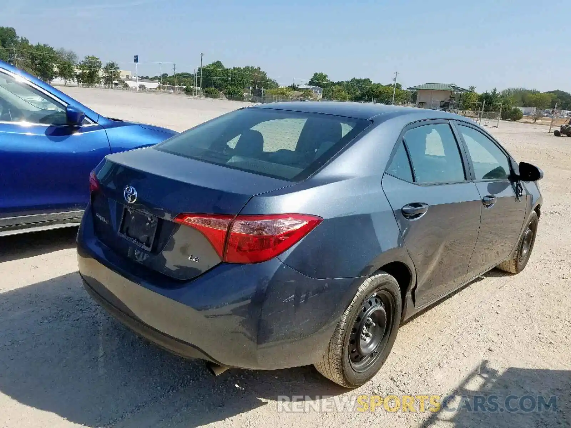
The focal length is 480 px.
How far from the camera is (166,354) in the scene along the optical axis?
9.90ft

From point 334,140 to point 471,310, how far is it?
7.18 feet

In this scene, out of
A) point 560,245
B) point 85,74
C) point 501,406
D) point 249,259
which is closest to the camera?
point 249,259

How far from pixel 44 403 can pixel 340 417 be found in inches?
62.2

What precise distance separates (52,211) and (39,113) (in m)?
0.89

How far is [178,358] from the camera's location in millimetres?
3004

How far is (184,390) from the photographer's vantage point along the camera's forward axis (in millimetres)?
2709

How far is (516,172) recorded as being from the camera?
4.30m

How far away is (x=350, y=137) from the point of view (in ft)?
9.20

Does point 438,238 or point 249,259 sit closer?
point 249,259

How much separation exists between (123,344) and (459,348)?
91.1 inches

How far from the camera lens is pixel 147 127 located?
515 centimetres

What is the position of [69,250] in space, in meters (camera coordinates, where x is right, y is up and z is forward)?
(-2.12, -0.36, 4.68)

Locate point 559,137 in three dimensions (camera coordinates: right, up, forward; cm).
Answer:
(1913, 535, 3325)

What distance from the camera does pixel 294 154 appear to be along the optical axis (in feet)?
9.19

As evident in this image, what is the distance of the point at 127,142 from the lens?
4770 mm

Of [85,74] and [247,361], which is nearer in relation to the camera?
[247,361]

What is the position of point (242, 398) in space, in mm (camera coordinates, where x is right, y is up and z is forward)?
(-243, -1044, 2691)

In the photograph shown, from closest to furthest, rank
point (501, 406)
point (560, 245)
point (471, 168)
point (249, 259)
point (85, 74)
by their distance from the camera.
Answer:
point (249, 259)
point (501, 406)
point (471, 168)
point (560, 245)
point (85, 74)

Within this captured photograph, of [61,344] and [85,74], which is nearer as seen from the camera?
[61,344]

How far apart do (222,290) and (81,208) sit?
9.44 feet

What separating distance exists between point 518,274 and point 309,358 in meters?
3.46

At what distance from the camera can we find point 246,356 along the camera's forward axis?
225 centimetres
